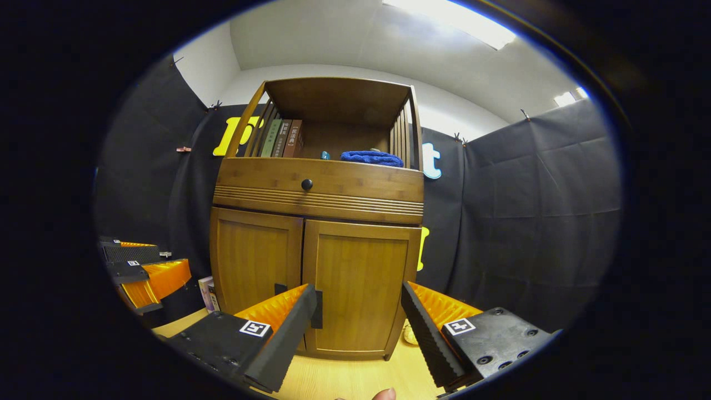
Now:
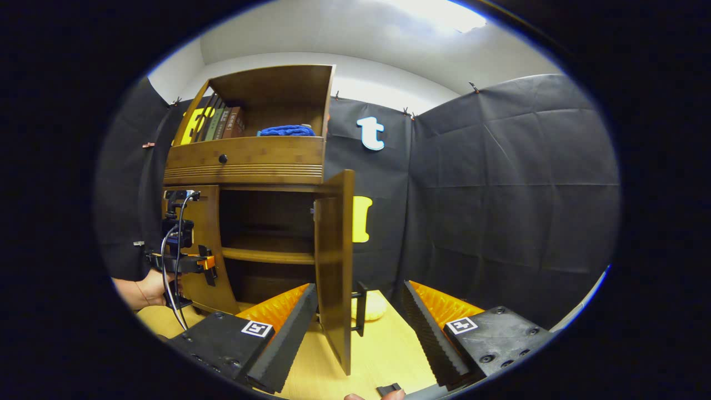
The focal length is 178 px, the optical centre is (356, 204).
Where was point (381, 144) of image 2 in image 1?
[438, 173]
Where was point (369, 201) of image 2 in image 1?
[427, 231]
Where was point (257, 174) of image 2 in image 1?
[353, 208]
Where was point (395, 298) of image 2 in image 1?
hidden
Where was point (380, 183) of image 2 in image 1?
[436, 212]
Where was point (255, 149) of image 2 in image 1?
[347, 178]
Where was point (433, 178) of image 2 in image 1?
[488, 207]
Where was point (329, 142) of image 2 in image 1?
hidden
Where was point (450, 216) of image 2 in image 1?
[504, 246]
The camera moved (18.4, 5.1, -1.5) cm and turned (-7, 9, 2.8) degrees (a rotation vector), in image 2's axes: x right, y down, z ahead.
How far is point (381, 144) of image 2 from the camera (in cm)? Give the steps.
In image 1: (438, 173)
Lens distortion: too large to triangulate
Depth by eye ≈ 108.9 cm
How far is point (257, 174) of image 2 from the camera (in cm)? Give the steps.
In image 1: (353, 208)
Lens distortion: too large to triangulate
Depth by eye ≈ 39.7 cm
